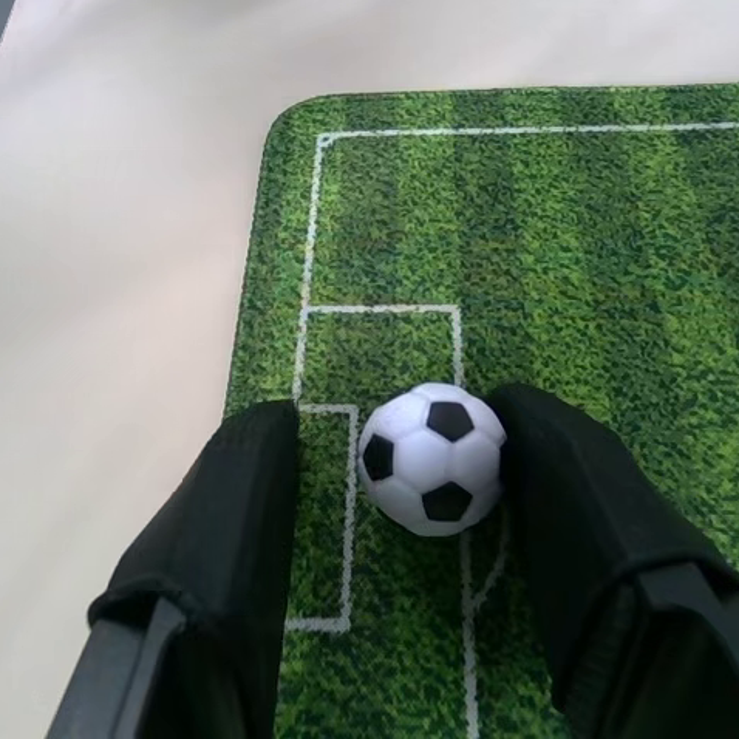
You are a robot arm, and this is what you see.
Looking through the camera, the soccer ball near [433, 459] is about 8.2 centimeters away.
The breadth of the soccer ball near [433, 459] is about 2.0 centimeters.
